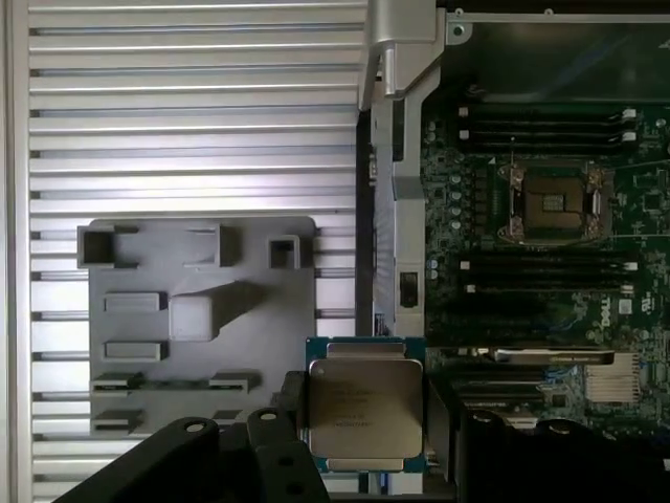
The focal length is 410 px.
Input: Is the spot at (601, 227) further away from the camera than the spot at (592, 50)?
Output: Yes.
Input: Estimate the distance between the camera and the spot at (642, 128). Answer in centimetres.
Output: 37.8 cm.
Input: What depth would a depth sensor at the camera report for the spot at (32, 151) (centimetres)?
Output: 39.8 cm.
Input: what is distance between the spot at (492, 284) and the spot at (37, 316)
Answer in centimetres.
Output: 43.6 cm.
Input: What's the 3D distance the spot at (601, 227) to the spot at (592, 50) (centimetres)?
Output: 16.8 cm.
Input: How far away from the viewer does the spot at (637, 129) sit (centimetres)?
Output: 37.8 cm.
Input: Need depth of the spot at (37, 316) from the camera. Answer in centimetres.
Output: 40.0 cm.
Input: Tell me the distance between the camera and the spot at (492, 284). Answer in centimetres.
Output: 36.7 cm.
